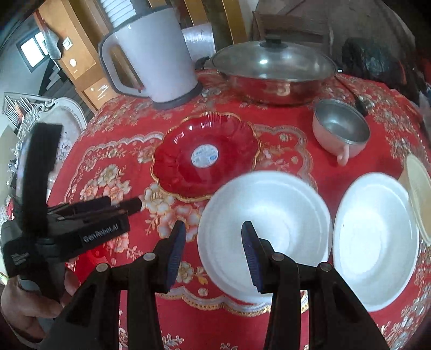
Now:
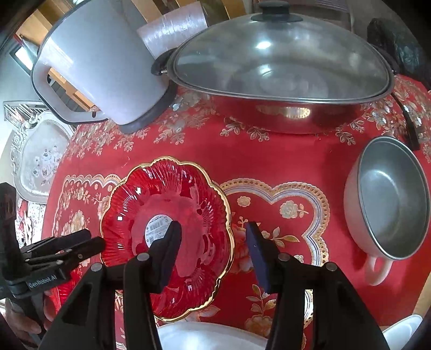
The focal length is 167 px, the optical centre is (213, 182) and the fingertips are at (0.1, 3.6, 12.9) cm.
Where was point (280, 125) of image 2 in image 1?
[275, 98]
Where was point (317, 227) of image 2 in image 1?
[302, 144]
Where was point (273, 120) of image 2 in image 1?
[271, 96]
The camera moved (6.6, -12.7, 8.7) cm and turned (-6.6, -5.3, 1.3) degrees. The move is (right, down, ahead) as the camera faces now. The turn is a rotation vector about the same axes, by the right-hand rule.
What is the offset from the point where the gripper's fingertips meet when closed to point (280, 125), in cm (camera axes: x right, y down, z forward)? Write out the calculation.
Same point in image 1: (275, 98)
Lens distortion: too large to triangulate
Estimated depth ≈ 13.3 cm
Right of the camera ≈ 5.9 cm
Down from the camera ≈ -5.0 cm
From the fingertips = (right, down, depth) − fingertips = (5.9, -5.0, 13.3) − (0.1, 3.6, 12.9) = (5.8, -8.6, 0.4) cm
Is that point where the fingertips would close? no
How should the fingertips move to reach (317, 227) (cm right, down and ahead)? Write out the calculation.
Same point in image 1: (302, 144)
Lens distortion: too large to triangulate
Estimated depth ≈ 12.1 cm
Right of the camera ≈ 9.1 cm
Down from the camera ≈ 3.9 cm
From the fingertips = (right, down, depth) − fingertips = (9.1, 3.9, 12.1) − (0.1, 3.6, 12.9) = (9.0, 0.3, -0.8) cm
Is that point where the fingertips would close? no
